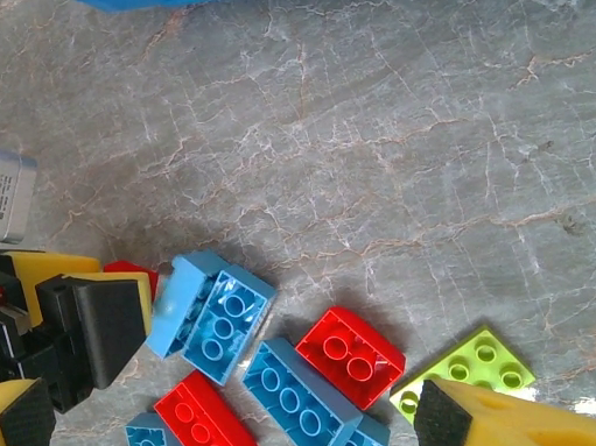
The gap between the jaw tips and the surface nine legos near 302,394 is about six inches.
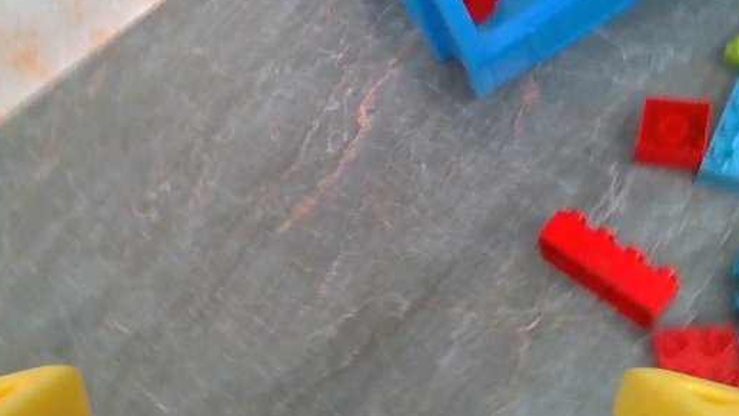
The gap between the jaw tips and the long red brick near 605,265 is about eight inches.
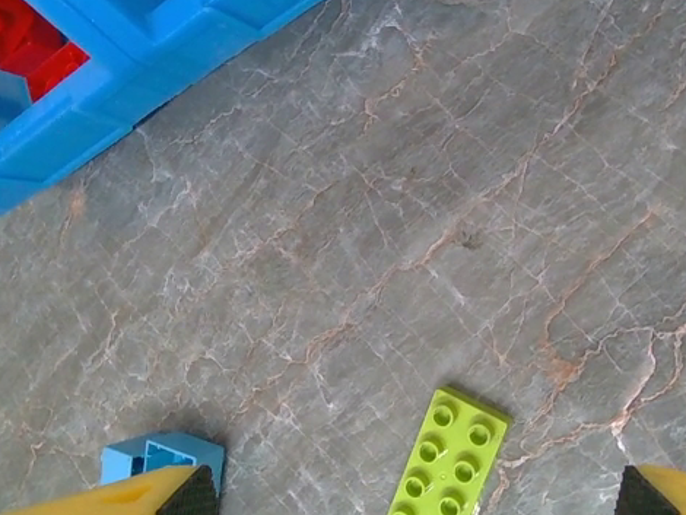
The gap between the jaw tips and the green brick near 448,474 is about five inches.
